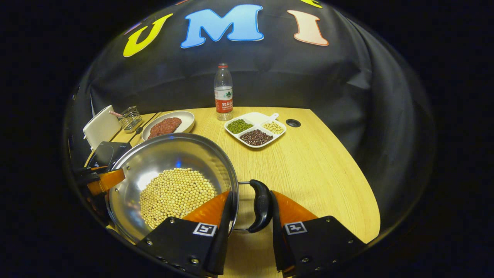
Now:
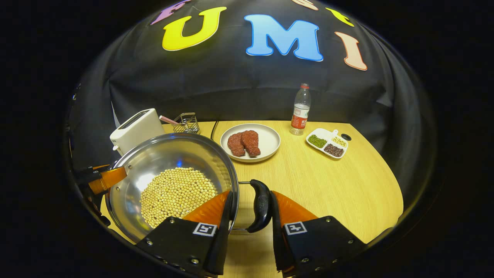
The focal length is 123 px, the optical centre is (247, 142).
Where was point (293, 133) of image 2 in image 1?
[219, 119]
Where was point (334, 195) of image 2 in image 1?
hidden
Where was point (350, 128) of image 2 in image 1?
[307, 114]
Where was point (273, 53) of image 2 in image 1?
[205, 41]
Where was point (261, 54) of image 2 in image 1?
[193, 45]
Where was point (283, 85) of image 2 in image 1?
[214, 70]
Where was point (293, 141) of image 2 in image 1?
[213, 127]
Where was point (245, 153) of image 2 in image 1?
hidden
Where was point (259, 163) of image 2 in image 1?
hidden
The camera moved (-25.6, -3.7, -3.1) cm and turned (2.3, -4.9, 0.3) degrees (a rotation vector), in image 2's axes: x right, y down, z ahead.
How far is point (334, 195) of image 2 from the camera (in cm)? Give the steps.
Match in image 1: hidden, so can't triangulate
Depth by eye ≈ 23.9 cm
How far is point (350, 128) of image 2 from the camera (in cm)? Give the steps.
Match in image 1: (307, 114)
Lens distortion: too large to triangulate
Depth by eye ≈ 49.7 cm
